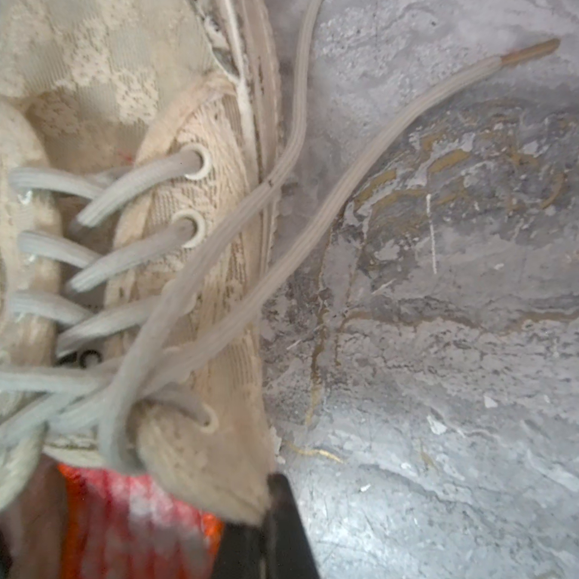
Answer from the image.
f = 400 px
What's the fingertip-to-target distance if the target is the shoelace at 94,395?
roughly 4.6 cm
